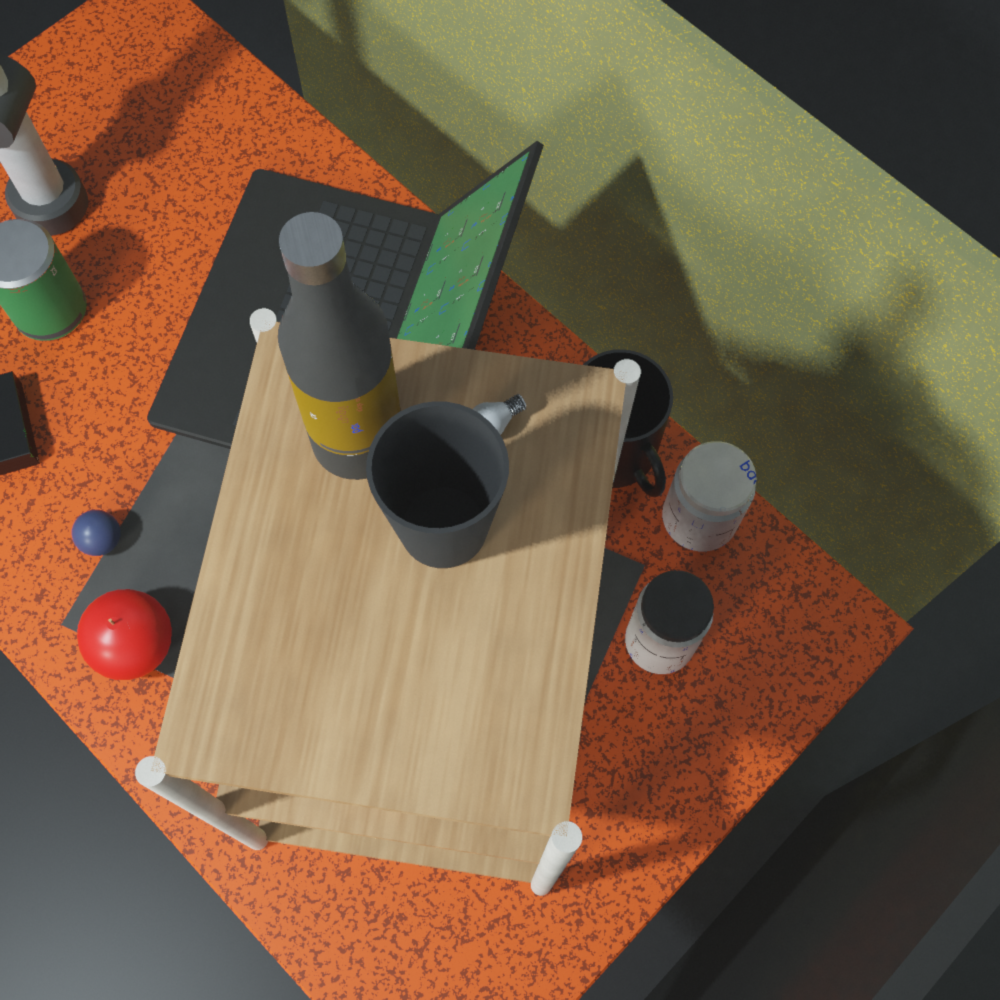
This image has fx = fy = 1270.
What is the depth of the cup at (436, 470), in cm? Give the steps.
Real size ≈ 9.1 cm
Edge pixels: (406, 549), (461, 405)
Size in pixels = √((461 − 406)² + (549 − 405)²) = 154 px
Distance = focal length × real size ÷ size in pixels = 1270 × 9.1 ÷ 154 = 75.0 cm
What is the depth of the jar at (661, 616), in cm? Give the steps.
Real size ≈ 6.1 cm
Edge pixels: (637, 602), (700, 640)
Size in pixels = √((700 − 637)² + (640 − 602)²) = 74 px
Distance = focal length × real size ÷ size in pixels = 1270 × 6.1 ÷ 74 = 104.7 cm
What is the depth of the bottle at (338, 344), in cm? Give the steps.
Real size ≈ 5.8 cm
Edge pixels: (284, 361), (387, 329)
Size in pixels = √((387 − 284)² + (361 − 329)²) = 108 px
Distance = focal length × real size ÷ size in pixels = 1270 × 5.8 ÷ 108 = 68.2 cm
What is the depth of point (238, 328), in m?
1.246
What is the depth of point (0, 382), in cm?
120.7
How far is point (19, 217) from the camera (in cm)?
127.2
